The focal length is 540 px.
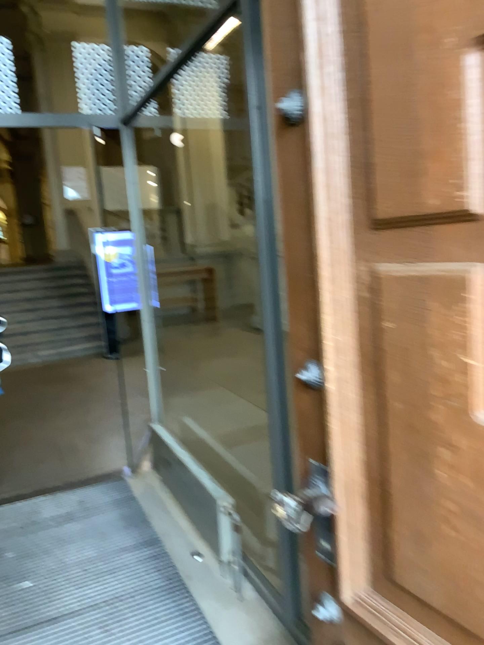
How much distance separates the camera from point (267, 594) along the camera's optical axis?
227 cm

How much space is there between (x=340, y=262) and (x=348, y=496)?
460 mm

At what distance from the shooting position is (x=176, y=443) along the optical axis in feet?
10.3

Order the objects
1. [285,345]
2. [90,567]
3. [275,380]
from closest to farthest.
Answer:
[285,345] → [275,380] → [90,567]

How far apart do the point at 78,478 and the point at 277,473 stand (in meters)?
2.19

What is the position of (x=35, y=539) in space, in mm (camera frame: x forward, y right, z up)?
(2932, -1129, -1189)

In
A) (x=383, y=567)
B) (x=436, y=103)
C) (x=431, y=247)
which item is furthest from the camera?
(x=383, y=567)

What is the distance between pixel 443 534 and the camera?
34.0 inches

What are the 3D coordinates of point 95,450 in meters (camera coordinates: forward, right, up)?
(4.12, -1.13, -1.00)

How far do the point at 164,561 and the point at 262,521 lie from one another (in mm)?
534

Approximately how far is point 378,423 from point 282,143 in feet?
1.89

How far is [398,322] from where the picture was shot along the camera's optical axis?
88 cm

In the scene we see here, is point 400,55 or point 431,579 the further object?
point 431,579

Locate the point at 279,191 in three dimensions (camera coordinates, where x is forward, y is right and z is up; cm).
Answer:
(115, 8, 28)

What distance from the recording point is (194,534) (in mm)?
2777

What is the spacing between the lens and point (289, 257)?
43.7 inches

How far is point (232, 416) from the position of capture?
4.78 m

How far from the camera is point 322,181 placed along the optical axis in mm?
973

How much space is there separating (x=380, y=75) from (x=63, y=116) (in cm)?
295

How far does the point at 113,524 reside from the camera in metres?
3.01

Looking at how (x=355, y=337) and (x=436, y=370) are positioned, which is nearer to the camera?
(x=436, y=370)

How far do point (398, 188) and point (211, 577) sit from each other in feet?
7.05

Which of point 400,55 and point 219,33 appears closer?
point 400,55
